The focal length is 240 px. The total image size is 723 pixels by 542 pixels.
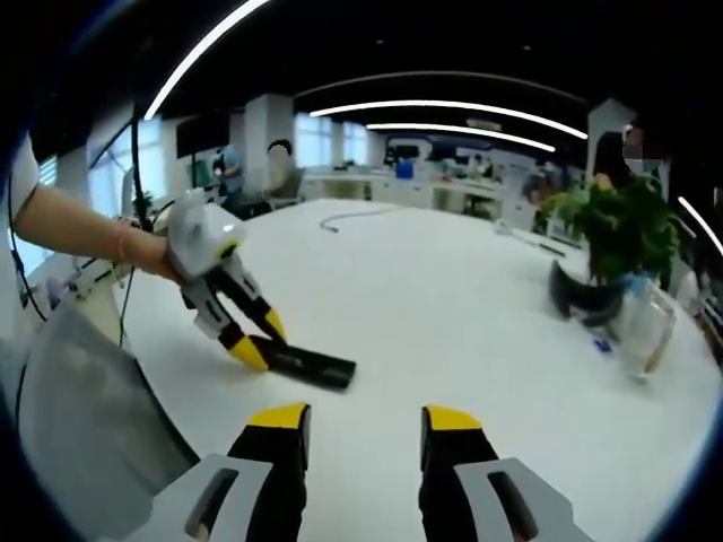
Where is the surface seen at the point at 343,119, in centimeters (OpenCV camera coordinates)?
(-43.3, -388.3, 441.9)

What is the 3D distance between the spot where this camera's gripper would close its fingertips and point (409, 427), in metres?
0.105

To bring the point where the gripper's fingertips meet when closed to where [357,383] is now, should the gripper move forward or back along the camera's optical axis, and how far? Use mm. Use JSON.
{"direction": "forward", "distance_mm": 116}

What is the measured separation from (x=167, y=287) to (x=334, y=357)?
0.452 m

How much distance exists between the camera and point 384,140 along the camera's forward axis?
4635 mm

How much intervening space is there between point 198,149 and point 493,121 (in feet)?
17.042

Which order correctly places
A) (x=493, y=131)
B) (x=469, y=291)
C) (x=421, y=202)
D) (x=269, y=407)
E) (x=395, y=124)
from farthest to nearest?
(x=395, y=124), (x=493, y=131), (x=421, y=202), (x=469, y=291), (x=269, y=407)

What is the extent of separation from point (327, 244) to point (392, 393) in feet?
1.501

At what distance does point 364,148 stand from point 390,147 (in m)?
0.610

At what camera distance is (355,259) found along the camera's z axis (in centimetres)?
52.7

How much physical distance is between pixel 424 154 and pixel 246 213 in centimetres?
405.9

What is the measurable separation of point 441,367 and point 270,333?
0.211m

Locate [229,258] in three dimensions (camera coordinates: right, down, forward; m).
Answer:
(-0.156, -0.038, 0.249)

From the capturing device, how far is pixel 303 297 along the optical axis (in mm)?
389

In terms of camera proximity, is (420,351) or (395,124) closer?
(420,351)

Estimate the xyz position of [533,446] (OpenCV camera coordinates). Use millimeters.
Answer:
(169, 155, 153)

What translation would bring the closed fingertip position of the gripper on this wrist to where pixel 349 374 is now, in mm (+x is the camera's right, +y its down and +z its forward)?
(-25, 31, 106)

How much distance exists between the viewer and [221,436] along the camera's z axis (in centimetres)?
17.0

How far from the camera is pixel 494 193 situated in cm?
211.8

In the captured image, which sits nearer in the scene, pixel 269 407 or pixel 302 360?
pixel 269 407

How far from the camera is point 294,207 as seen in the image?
1092mm

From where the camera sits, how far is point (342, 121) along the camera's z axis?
4.444m

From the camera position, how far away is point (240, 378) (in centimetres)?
23.7

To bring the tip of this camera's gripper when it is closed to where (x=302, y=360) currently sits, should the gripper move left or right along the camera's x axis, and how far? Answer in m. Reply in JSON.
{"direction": "left", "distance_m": 0.077}

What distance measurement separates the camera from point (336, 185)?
10.411 feet

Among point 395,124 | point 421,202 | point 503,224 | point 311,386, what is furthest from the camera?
point 395,124

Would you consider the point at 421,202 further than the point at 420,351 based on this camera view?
Yes
